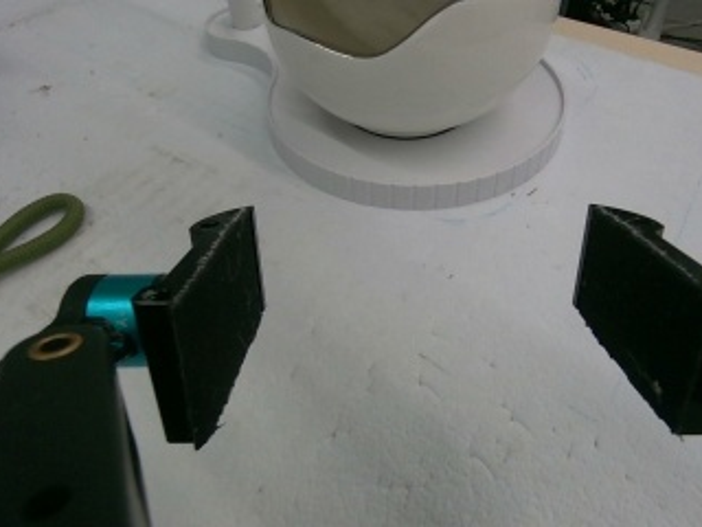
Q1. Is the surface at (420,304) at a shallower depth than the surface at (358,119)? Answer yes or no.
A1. yes

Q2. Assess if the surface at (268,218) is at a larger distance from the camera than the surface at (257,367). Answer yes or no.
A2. yes

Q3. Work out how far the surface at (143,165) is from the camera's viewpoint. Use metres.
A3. 0.262

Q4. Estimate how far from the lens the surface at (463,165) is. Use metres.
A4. 0.226

